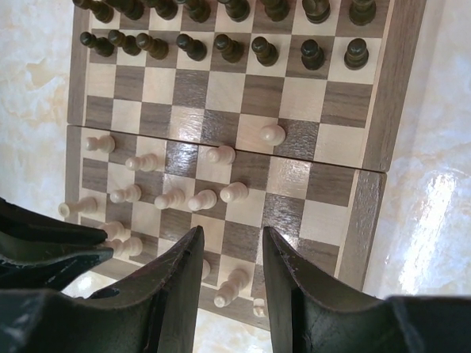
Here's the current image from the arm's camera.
Q1. Reading the image from its right edge, does the dark pawn @ (x=196, y=49) come later than the pale pawn @ (x=86, y=206)?
[A] yes
[B] no
A1. [B]

Q2. Put a dot at the midpoint of the dark pawn @ (x=196, y=49) and the pale pawn @ (x=86, y=206): is the pale pawn @ (x=86, y=206) to the dot's right or left?
[A] left
[B] right
A2. [A]

